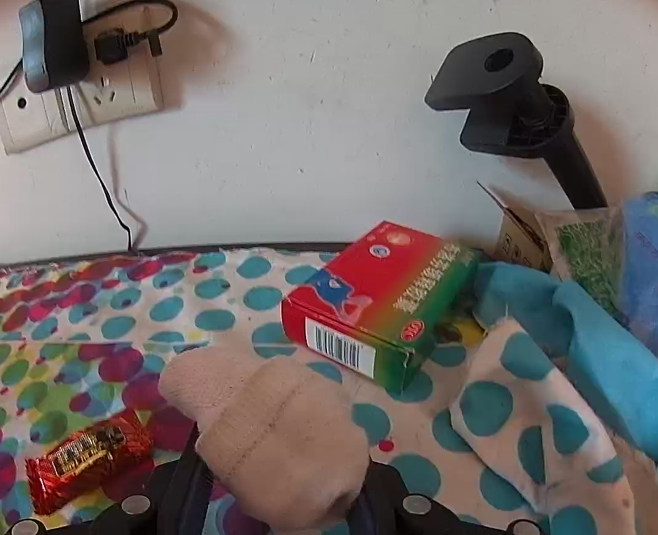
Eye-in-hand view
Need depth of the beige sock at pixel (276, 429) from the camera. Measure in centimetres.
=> 8.7 cm
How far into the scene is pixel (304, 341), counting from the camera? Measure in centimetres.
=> 19.8 cm
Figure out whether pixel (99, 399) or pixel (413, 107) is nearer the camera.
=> pixel (99, 399)
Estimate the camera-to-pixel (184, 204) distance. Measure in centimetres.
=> 31.3 cm
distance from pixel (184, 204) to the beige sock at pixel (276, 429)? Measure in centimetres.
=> 27.0 cm
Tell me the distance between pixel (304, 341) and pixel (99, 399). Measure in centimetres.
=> 11.7 cm
